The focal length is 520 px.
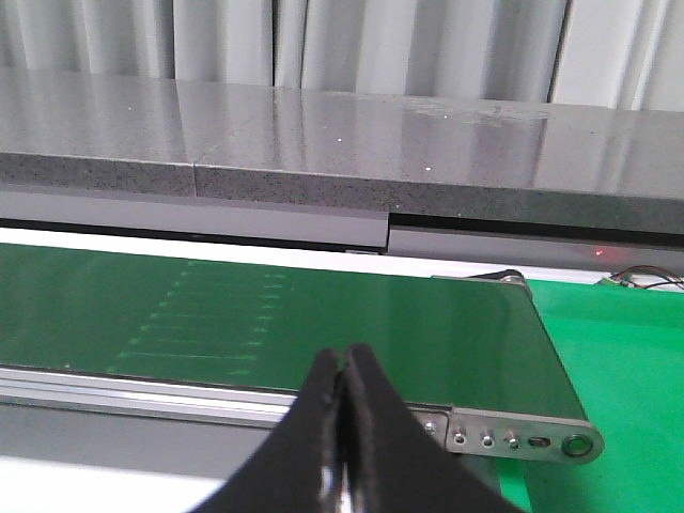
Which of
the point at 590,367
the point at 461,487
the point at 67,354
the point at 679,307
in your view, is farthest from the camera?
the point at 679,307

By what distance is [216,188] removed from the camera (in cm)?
59.7

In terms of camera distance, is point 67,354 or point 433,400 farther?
point 67,354

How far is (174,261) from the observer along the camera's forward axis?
430 mm

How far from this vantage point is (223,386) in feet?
0.976

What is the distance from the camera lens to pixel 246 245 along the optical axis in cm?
63.9

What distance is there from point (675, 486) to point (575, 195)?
0.314 meters

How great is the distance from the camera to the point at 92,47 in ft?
3.859

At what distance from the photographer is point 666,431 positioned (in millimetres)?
372

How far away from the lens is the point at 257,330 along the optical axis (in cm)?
34.8

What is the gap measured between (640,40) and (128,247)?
1.042 m

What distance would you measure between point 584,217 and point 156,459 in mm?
477

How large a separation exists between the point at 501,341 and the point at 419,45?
0.929 m

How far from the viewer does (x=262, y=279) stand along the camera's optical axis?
1.347 ft

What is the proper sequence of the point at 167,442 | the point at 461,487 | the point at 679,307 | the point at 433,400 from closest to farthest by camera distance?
1. the point at 461,487
2. the point at 433,400
3. the point at 167,442
4. the point at 679,307

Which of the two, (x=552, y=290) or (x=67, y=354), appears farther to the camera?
(x=552, y=290)

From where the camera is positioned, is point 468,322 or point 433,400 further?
point 468,322

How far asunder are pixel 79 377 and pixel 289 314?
0.436ft

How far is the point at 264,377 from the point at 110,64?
3.695ft

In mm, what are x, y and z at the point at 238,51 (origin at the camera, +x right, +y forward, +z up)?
(-218, 1157, 421)

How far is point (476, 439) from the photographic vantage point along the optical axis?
0.287 m

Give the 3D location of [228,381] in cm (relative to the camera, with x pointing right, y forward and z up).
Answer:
(-6.3, 30.0, -7.8)

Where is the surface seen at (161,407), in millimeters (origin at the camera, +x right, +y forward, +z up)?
(-101, 303, -94)
